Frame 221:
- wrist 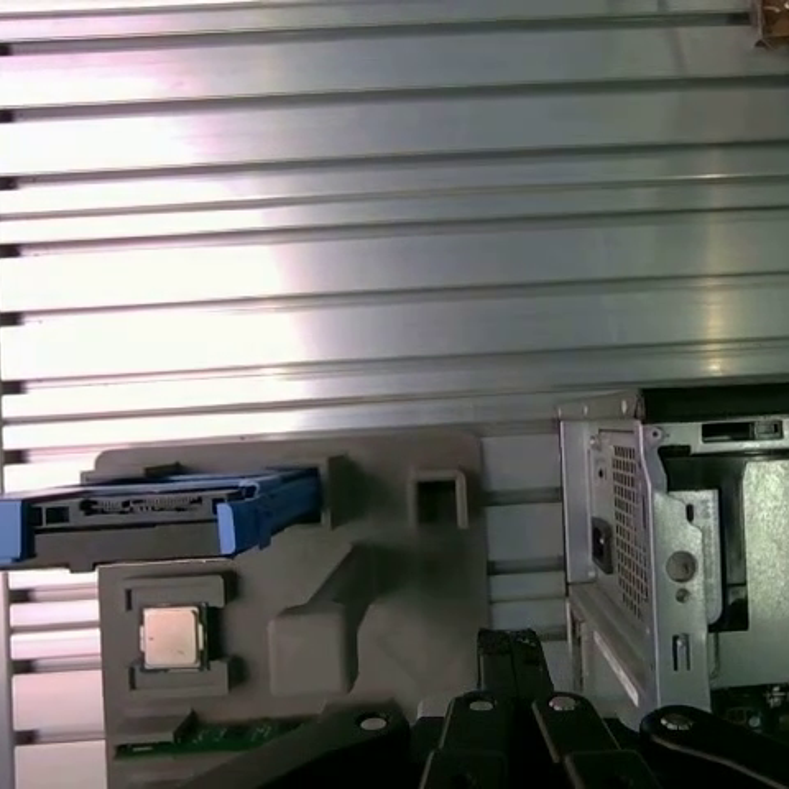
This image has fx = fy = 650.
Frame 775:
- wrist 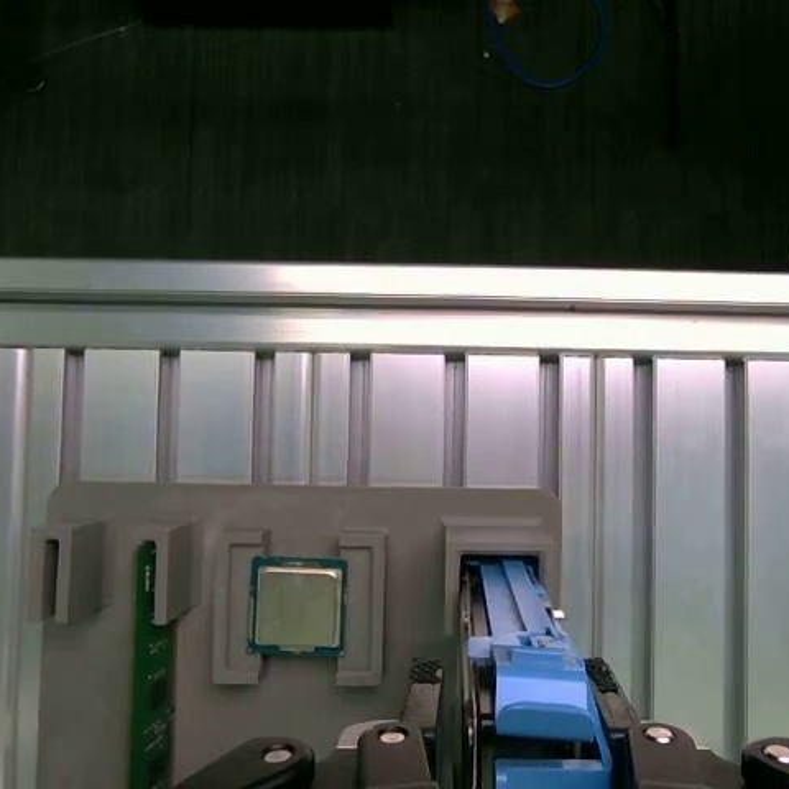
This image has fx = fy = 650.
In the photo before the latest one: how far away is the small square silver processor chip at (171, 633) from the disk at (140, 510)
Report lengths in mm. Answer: ~162 mm
